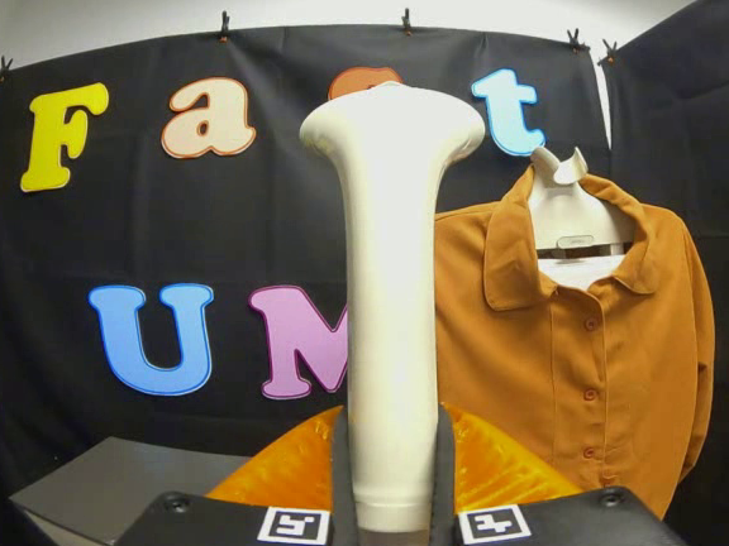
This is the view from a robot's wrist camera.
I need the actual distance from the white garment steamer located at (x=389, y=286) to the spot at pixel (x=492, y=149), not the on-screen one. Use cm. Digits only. 97.8
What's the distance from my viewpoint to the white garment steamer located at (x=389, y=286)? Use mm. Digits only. 133
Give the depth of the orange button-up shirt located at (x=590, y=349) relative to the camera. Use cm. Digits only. 40.7
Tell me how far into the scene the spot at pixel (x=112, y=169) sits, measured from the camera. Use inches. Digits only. 33.1
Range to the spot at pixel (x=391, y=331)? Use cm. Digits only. 12.9
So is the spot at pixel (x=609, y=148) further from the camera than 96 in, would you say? No
